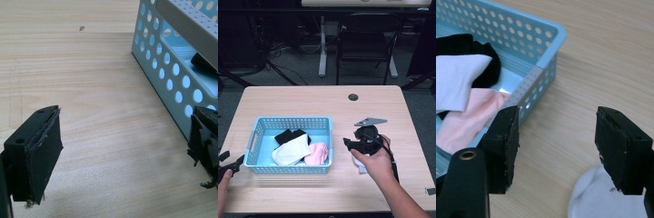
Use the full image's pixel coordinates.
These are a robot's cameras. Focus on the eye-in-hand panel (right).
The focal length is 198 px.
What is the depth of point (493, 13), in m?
0.27
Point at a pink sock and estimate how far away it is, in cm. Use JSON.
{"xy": [468, 120], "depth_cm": 24.7}
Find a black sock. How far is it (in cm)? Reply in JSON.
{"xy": [461, 48], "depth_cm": 31.2}
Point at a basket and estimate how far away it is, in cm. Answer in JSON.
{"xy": [548, 31], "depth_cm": 23.7}
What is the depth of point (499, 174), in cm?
7.5
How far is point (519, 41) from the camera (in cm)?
28.1
